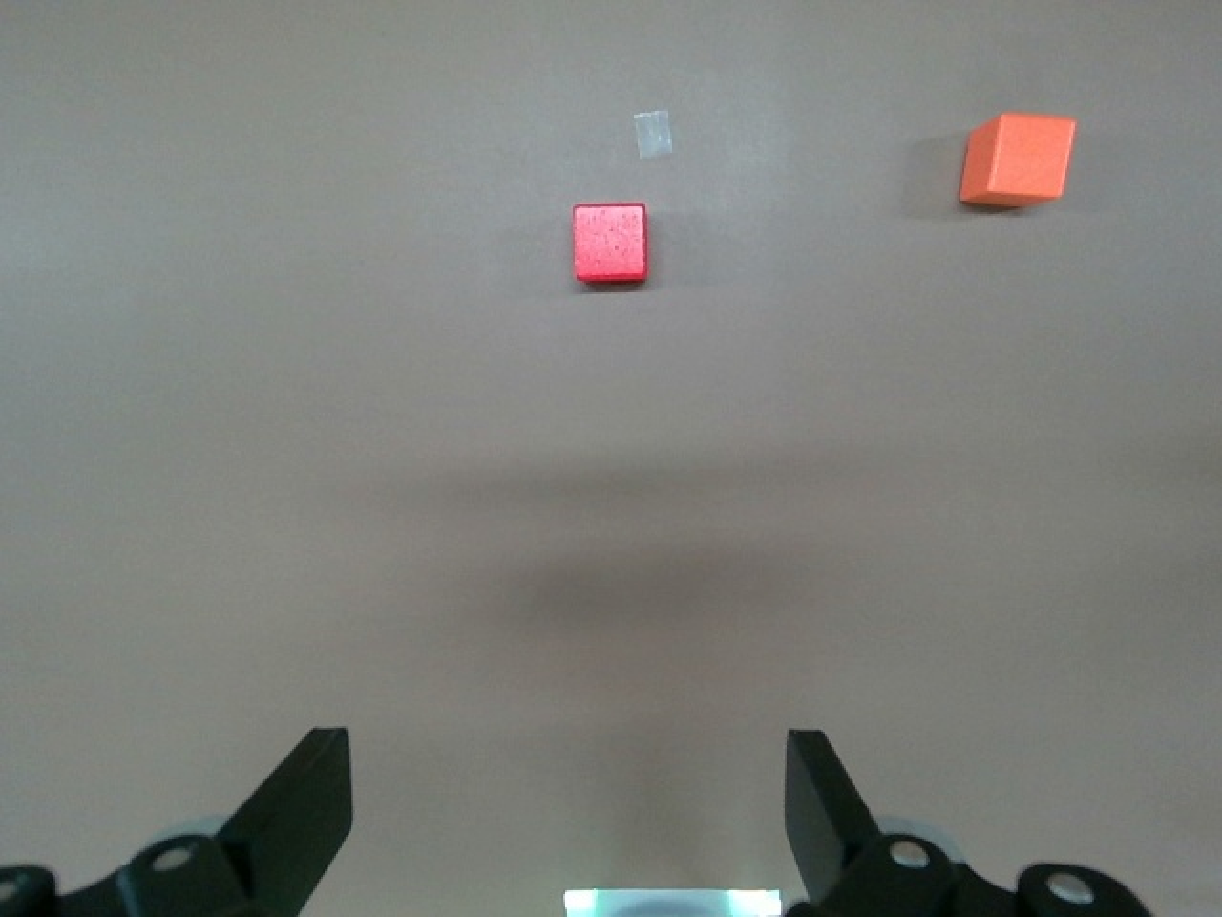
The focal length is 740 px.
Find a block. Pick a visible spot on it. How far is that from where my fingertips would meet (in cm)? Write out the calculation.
Where the fingertips would meet: pixel (570, 746), depth ≈ 16.4 cm
Block: pixel (1016, 167), depth ≈ 47.4 cm
Forward = object depth − fingertip depth = 47.4 − 16.4 = 31.0 cm
Right of the fingertips ≈ 26.8 cm
Down from the fingertips ≈ -25.5 cm
Total distance = √(forward² + right² + down²) = √(31.0² + 26.8² + (-25.5)²) = 48.3 cm
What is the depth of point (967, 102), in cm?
50.9
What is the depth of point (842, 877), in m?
0.107
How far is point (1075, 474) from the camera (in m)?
0.570
